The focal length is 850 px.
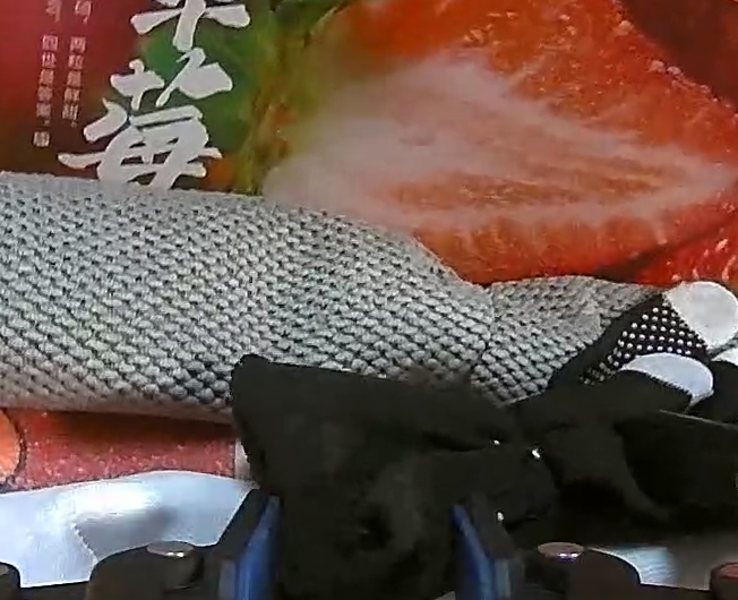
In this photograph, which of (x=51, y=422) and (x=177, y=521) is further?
(x=51, y=422)

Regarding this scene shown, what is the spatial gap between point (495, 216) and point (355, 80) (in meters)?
0.07

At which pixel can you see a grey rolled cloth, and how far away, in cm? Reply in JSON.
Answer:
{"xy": [208, 308], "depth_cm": 19.5}

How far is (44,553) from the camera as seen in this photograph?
14.5 centimetres

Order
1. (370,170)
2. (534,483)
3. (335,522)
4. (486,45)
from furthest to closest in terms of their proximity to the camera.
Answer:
1. (370,170)
2. (486,45)
3. (534,483)
4. (335,522)

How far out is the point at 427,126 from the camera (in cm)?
22.1

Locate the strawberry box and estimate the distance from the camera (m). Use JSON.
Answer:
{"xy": [491, 93], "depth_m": 0.217}

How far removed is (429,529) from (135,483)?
0.191 feet

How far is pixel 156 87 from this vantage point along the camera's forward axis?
0.20 meters

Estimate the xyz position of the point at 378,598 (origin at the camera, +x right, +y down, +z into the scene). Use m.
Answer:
(0.002, 0.053, 0.145)

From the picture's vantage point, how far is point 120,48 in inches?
7.54

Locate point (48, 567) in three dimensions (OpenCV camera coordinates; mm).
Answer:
(-59, 49, 143)

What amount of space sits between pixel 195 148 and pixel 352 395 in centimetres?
8.6

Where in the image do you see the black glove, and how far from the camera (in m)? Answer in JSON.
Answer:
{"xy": [378, 489], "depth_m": 0.156}

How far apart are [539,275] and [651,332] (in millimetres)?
41

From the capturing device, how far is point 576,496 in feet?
0.61

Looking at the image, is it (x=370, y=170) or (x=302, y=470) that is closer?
(x=302, y=470)

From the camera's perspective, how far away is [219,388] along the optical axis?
196 millimetres

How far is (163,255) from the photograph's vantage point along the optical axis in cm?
19.6

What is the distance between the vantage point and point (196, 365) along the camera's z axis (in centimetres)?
19.2
